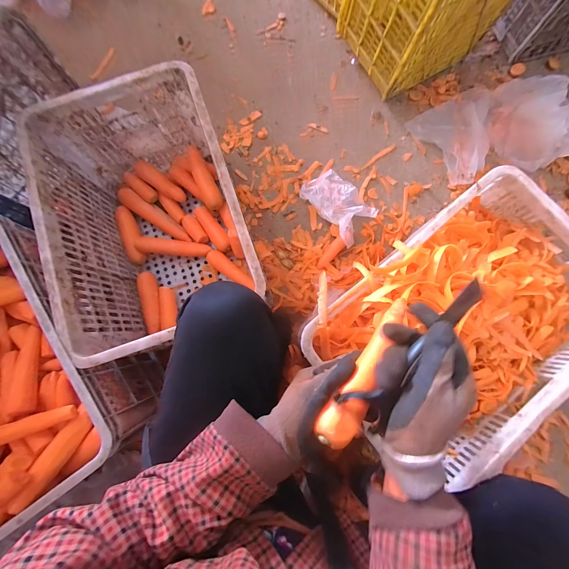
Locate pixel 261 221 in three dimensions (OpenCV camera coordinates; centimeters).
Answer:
(-6.5, -18.0, 75.7)

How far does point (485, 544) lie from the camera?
1.134 ft

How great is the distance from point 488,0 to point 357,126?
36.6 cm

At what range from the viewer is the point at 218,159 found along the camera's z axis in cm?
48.8

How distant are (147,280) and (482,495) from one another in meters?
0.763

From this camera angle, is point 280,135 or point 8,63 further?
point 280,135

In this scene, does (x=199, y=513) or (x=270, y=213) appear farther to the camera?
(x=270, y=213)

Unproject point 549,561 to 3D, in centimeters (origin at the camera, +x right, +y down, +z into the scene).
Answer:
(30.7, 32.1, 30.7)

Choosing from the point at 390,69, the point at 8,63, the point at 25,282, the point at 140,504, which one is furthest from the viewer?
the point at 390,69

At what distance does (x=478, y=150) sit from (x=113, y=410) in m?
1.090

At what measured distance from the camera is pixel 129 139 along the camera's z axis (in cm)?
62.6

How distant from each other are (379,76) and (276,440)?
0.963 meters

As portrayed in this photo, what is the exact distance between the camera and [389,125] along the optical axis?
0.802 m

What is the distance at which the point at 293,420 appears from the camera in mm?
282

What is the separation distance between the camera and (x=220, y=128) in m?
0.789

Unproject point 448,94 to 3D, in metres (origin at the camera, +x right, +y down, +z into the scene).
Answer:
(0.500, -0.577, 0.808)

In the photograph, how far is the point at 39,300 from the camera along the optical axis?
1.477 feet

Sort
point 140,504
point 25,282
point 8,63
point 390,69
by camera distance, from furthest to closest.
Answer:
point 390,69
point 8,63
point 25,282
point 140,504

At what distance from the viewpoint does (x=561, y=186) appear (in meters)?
0.770

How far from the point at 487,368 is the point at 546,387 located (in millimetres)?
84

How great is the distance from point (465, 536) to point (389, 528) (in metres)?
0.063

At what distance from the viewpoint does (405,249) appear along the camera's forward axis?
0.471m

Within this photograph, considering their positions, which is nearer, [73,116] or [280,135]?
[73,116]
